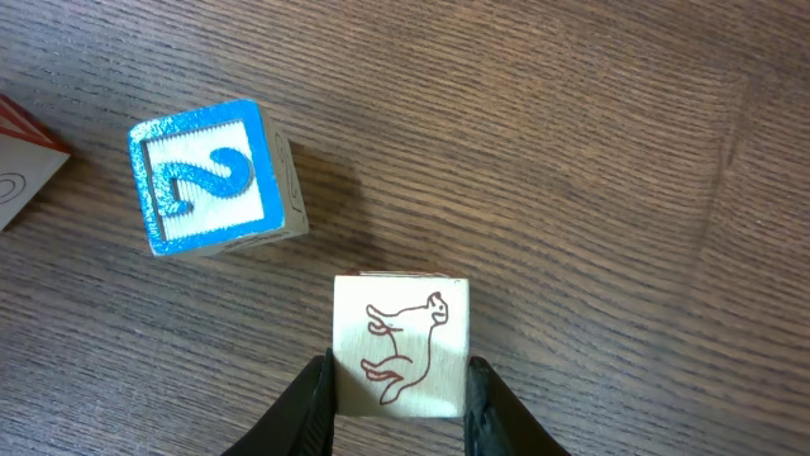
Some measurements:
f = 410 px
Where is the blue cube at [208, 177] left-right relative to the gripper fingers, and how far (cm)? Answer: left by 4.1 centimeters
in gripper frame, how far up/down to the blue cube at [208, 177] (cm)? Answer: up by 4.4 centimeters
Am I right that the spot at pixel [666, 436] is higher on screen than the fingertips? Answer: no
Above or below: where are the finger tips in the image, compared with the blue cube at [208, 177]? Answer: below
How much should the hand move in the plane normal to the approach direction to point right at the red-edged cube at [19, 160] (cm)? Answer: left by 9.5 centimeters, up by 4.4 centimeters
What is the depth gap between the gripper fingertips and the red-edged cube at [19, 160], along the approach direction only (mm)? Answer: 26 millimeters
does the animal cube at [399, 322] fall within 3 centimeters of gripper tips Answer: yes
